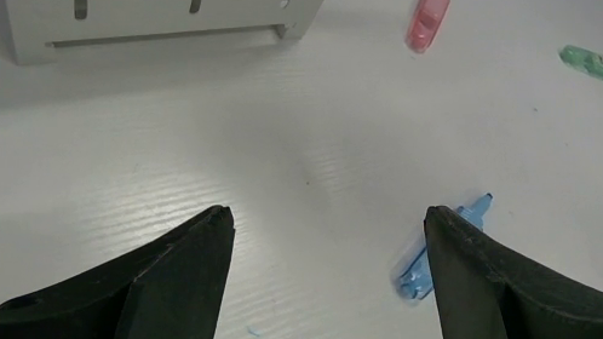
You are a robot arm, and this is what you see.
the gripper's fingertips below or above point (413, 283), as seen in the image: Above.
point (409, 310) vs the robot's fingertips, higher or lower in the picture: Lower.
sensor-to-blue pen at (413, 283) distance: 29.8 cm.
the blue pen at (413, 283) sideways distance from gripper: Right 4.8 cm.
